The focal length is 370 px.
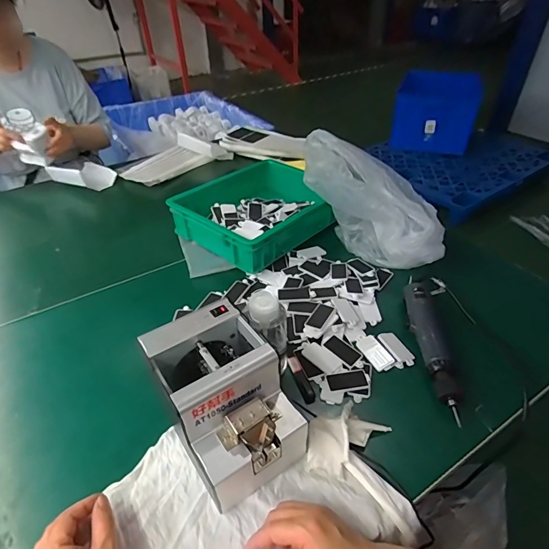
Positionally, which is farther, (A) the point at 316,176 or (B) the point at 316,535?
(A) the point at 316,176

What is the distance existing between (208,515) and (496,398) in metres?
0.41

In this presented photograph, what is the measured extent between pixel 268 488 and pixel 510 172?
2564 millimetres

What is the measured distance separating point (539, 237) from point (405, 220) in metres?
1.84

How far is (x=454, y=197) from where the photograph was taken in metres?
2.21

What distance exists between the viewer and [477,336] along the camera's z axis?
1.969 ft

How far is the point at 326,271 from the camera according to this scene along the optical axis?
29.30 inches

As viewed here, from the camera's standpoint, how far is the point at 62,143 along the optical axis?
1.07 m

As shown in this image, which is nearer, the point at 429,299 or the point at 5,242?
the point at 429,299

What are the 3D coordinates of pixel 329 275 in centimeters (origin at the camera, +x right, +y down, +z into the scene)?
(10.6, 0.3, 73.3)

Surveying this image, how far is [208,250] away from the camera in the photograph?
2.671 feet

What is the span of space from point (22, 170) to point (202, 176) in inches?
21.26

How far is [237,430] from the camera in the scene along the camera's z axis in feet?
1.29

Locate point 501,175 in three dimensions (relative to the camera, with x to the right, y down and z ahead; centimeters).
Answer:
(137.4, -59.9, 232.1)

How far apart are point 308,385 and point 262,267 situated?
0.926 feet

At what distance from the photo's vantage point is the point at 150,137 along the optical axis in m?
1.67

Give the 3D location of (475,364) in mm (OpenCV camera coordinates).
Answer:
(300, 134, 557)

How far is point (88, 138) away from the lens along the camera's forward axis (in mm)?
1159

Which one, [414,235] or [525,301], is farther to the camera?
[525,301]

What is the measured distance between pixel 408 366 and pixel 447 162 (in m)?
2.26

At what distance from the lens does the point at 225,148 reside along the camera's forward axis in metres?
1.16

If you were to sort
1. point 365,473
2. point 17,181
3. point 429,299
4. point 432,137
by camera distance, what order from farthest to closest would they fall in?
point 432,137
point 17,181
point 429,299
point 365,473

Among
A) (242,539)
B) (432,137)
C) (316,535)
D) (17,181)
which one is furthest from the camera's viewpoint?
(432,137)
